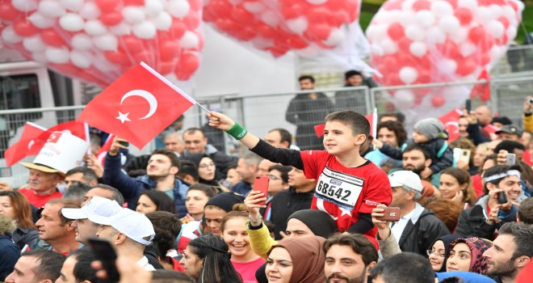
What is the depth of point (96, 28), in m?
11.672
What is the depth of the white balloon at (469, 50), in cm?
1357.8
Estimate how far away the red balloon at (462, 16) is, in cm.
1348.4
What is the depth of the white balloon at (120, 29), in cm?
1176.6
